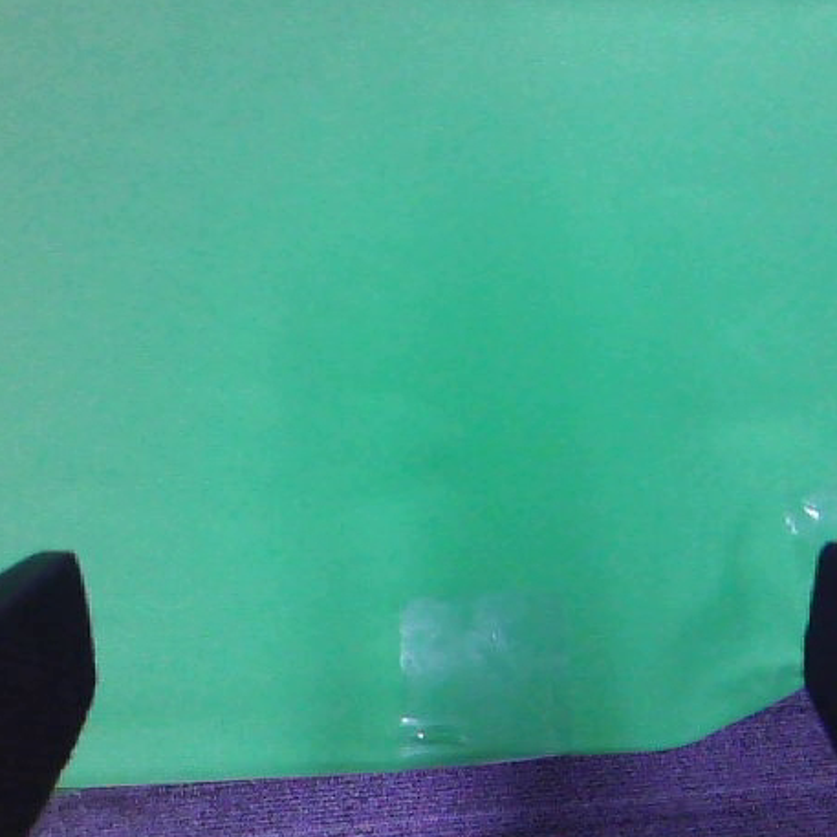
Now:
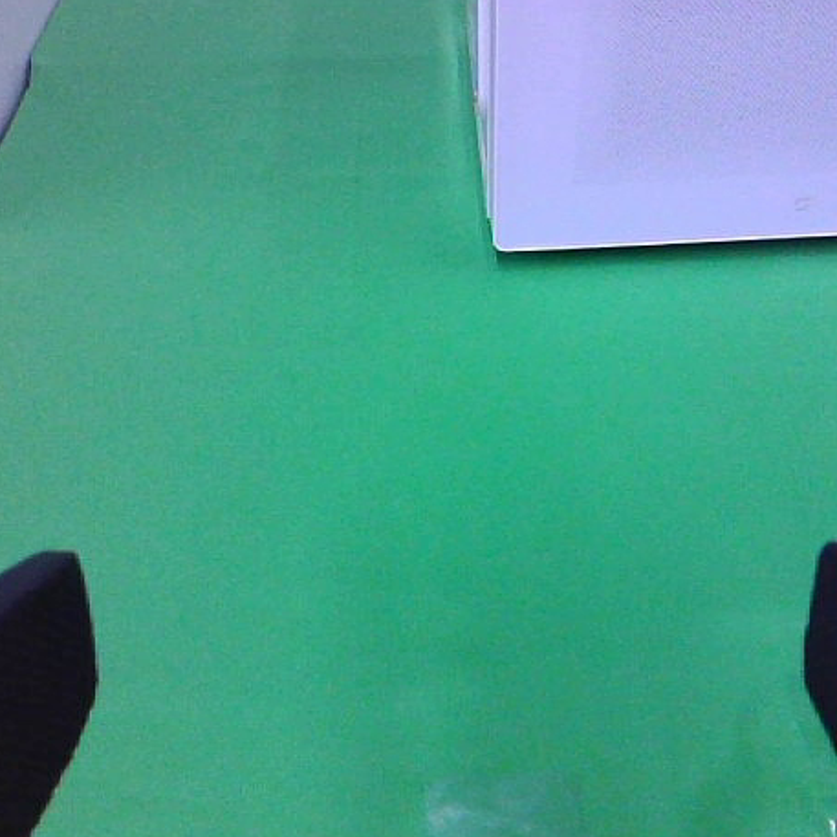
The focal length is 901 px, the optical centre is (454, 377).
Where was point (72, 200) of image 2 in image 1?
out of view
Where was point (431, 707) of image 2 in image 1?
[403, 524]
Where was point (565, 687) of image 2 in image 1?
[547, 502]
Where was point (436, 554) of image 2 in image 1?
[407, 352]
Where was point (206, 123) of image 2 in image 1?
out of view
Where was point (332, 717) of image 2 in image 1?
[296, 533]
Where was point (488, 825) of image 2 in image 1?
[464, 644]
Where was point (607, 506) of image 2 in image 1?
[599, 298]
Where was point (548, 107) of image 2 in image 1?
out of view
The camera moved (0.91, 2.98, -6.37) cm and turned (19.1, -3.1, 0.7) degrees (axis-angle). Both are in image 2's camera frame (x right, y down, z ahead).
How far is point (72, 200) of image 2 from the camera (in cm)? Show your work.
Same point in image 1: out of view, so can't triangulate
Estimated depth ≈ 60.5 cm
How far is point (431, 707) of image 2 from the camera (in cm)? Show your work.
Same point in image 1: (403, 524)
Lens distortion: small
Corrected for the turn = (403, 524) rotated by (-19.1, 3.1, -0.7) degrees = (453, 863)
Shift in y = 863 - 707 = 156 px
Pixels from centre = 863 - 377 = 486 px
Depth = (focal length * move down - pixels from centre * move ahead) / shift = (901 * 2.98 - 486 * (-6.37)) / 156 = (2684.98 - (-3095.82)) / 156 = 5780.8 / 156 = 37.1 cm
